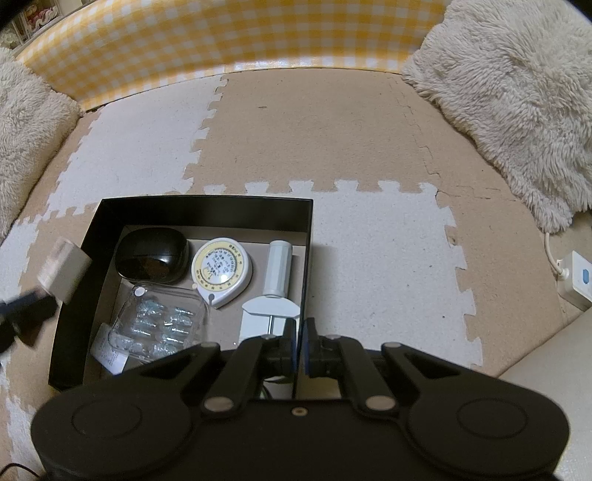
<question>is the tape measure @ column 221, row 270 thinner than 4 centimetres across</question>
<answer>Nope.</answer>
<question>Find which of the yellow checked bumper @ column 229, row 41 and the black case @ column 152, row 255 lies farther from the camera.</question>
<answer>yellow checked bumper</answer>
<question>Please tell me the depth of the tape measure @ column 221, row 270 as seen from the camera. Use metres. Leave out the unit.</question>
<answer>0.22</answer>
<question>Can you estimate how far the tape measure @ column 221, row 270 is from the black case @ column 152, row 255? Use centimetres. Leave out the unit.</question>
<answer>7</answer>
